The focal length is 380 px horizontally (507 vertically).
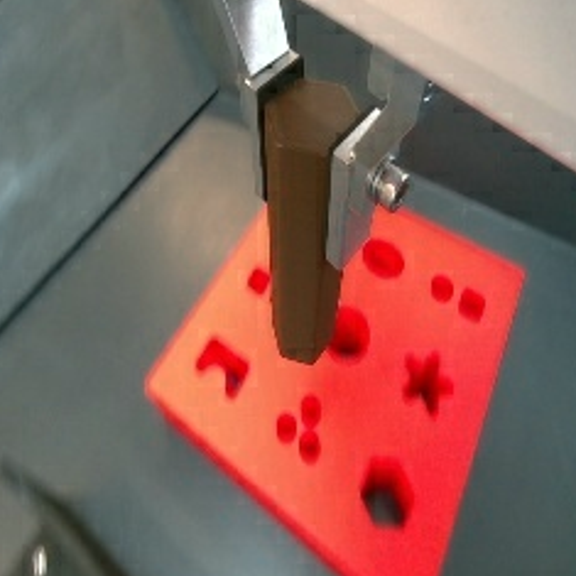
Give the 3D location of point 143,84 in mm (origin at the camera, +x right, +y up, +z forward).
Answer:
(-190, 201, 501)

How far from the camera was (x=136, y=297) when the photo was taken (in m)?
0.405

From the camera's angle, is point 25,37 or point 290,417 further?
point 25,37

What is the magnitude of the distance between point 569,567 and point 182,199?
446mm

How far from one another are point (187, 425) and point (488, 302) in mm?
250

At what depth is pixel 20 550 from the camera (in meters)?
0.303

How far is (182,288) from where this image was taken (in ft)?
1.330

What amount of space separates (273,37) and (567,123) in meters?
0.094

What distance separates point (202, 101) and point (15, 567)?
44.7 cm

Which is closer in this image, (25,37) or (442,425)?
(442,425)

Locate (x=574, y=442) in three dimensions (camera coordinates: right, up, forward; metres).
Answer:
(0.230, -0.093, 0.302)

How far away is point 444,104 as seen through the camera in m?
0.375

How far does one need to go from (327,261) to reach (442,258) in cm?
21.7

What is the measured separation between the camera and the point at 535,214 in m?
0.387

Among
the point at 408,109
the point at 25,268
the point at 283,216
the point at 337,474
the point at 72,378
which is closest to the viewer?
the point at 408,109

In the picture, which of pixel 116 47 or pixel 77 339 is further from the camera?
pixel 116 47

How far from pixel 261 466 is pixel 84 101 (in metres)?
0.399

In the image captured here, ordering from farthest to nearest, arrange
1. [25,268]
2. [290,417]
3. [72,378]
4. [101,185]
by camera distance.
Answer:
[101,185]
[25,268]
[72,378]
[290,417]

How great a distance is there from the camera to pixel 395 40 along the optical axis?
75 millimetres

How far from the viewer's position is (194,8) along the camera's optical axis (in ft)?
1.697

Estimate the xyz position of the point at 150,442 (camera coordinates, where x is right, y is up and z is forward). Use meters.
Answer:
(-0.120, -0.101, 0.333)

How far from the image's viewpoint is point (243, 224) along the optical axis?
1.442ft

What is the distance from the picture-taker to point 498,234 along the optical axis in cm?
40.2
